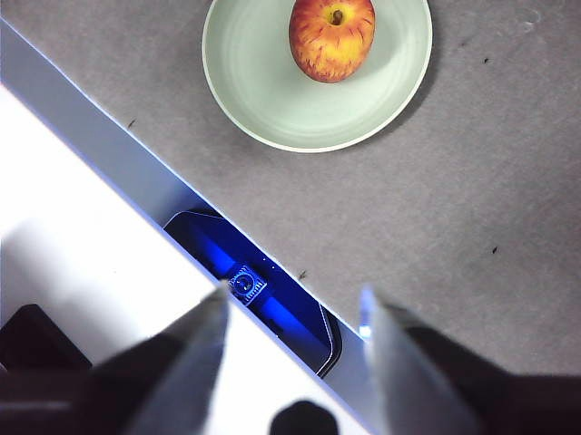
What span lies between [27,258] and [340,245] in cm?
29.8

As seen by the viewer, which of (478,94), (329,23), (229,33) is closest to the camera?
(329,23)

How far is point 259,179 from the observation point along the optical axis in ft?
1.24

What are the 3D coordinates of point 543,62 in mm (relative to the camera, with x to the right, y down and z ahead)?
(212, -133, 354)

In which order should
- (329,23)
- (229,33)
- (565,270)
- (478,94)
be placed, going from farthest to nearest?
(229,33) > (478,94) > (565,270) > (329,23)

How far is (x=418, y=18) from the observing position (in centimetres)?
35.5

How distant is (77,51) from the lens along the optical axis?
41.2cm

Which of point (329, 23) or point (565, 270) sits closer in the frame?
point (329, 23)

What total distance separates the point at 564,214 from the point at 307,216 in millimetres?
214

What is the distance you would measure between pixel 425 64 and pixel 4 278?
1.423 ft

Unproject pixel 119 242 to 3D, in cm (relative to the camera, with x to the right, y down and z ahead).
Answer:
(-16.7, 2.5, 38.5)

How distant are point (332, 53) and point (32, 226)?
324mm

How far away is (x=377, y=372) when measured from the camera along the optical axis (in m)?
0.12

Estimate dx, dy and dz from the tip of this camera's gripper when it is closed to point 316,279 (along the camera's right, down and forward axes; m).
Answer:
(0.017, 0.030, 0.227)

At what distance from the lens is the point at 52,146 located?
40.6 centimetres

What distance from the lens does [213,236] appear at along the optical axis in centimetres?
101.9

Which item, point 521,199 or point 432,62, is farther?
point 432,62

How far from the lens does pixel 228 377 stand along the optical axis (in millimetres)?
358

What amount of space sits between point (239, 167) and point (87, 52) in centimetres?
19.7

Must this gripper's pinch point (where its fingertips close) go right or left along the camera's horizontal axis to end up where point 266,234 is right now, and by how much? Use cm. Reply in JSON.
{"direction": "left", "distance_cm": 2.8}

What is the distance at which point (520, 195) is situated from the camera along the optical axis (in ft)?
1.13

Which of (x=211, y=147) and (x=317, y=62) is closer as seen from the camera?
(x=317, y=62)

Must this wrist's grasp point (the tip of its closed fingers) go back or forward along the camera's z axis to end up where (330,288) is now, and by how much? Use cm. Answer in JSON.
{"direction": "forward", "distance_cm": 22.5}

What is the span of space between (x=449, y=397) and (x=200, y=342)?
0.182 feet

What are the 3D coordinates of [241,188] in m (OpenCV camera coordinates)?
(-0.052, -0.025, 0.378)

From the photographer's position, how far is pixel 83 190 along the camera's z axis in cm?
39.5

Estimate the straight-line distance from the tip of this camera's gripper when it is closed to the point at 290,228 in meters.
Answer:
0.24
